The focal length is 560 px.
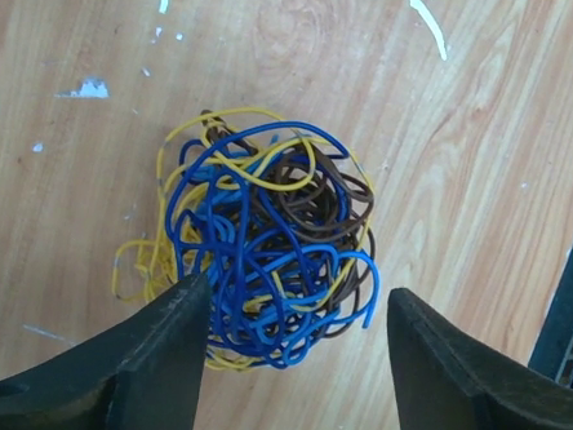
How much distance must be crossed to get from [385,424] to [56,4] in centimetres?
21.9

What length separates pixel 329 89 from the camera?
22.6 cm

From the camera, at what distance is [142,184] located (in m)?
0.214

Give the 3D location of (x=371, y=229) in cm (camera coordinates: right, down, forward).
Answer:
(3.6, 0.6, 23.8)

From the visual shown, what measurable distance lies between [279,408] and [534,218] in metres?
0.146

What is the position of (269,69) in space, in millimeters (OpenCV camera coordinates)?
(-7, -57, 219)

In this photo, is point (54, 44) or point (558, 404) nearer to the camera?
point (558, 404)

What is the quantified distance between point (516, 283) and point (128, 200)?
179 mm

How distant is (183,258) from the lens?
7.02 inches

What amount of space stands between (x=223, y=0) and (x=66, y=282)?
122mm

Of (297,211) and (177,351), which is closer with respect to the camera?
(177,351)

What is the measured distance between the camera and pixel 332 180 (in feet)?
0.571

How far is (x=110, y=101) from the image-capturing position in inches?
8.15

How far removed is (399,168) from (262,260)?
9.4cm

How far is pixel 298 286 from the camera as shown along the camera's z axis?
175mm

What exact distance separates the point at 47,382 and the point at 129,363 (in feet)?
0.044

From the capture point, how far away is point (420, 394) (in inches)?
4.21

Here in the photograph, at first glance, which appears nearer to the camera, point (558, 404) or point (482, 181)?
point (558, 404)

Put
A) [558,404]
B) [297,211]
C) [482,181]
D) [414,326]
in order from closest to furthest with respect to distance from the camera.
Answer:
1. [558,404]
2. [414,326]
3. [297,211]
4. [482,181]

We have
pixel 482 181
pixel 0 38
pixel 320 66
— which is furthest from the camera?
pixel 482 181

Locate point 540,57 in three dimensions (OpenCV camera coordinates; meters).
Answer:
(0.113, -0.070, 0.246)

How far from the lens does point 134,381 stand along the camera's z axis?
0.283 ft

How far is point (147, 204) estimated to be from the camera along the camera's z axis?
0.215m
